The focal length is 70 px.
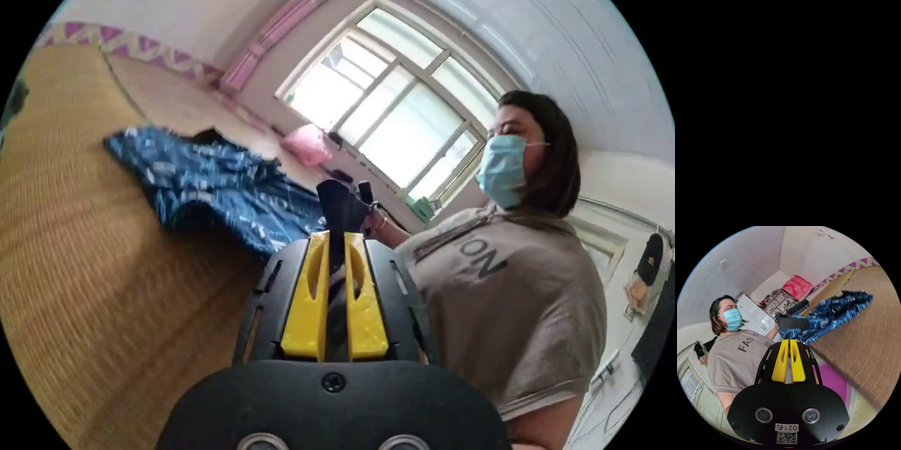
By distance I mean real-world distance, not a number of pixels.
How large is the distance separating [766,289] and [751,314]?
5.709 feet

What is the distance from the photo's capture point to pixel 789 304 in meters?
2.93

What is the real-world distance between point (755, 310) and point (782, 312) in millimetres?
1263

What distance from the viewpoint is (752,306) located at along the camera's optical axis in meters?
2.32

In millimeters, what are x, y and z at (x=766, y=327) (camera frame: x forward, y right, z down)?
(2706, -994, -551)

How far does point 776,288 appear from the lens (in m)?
2.83

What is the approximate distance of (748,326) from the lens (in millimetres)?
2576

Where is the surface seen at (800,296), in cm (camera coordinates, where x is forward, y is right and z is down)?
(252.1, 50.7, -195.9)

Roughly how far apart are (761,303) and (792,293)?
5.211ft

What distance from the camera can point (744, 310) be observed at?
2.33m

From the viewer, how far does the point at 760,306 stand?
2.66 m

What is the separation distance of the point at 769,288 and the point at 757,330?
94.52 inches

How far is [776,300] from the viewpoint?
2957mm

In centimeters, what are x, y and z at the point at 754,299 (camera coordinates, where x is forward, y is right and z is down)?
(292.3, -193.2, -225.3)

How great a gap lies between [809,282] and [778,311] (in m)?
2.09

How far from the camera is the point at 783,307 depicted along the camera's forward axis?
3019 mm

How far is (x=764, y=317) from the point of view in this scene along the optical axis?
8.413ft
